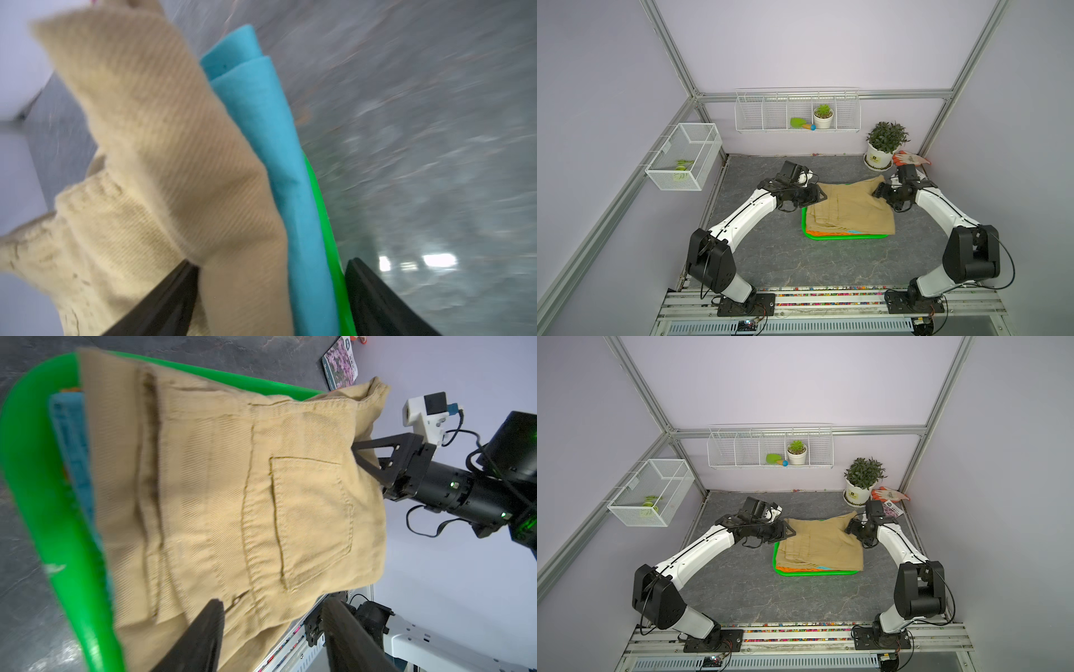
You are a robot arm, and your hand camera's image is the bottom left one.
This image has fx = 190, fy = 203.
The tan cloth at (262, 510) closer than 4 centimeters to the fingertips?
Nope.
